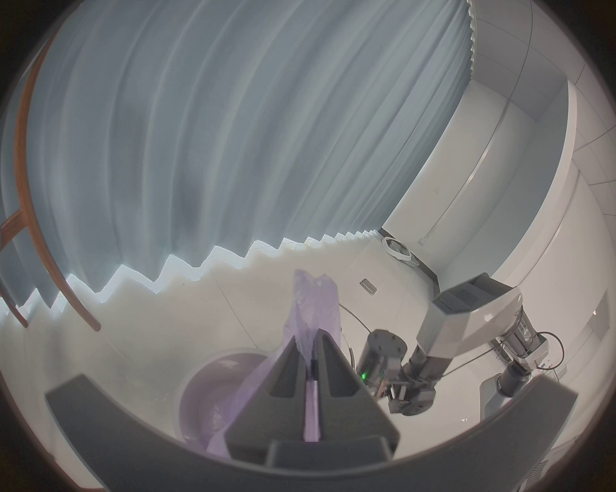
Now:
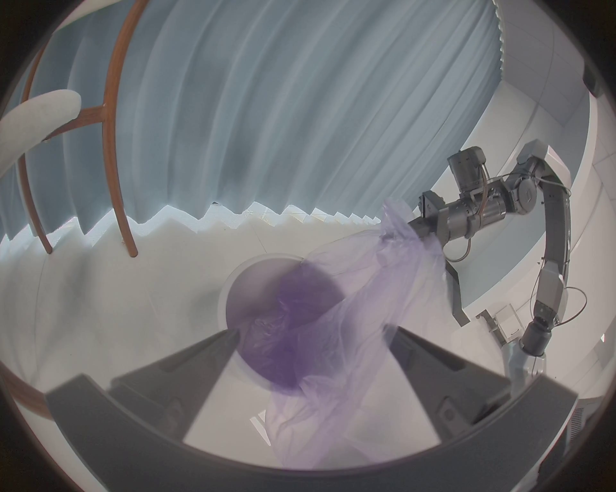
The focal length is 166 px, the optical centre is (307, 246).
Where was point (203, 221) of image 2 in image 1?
[160, 281]
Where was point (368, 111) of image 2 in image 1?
[331, 132]
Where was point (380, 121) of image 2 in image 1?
[345, 141]
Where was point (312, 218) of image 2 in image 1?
[282, 250]
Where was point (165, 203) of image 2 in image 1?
[119, 264]
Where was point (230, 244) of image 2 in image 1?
[192, 302]
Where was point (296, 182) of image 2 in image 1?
[256, 222]
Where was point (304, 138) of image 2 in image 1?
[258, 175]
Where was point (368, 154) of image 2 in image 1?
[335, 177]
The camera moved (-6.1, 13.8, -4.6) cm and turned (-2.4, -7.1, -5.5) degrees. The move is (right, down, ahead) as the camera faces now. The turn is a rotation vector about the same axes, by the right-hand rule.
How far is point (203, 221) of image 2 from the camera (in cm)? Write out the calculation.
Same point in image 1: (160, 281)
Lens distortion: too large to triangulate
Depth by eye ≈ 57.0 cm
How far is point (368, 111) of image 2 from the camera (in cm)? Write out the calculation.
Same point in image 1: (331, 132)
Lens distortion: too large to triangulate
Depth by eye ≈ 57.0 cm
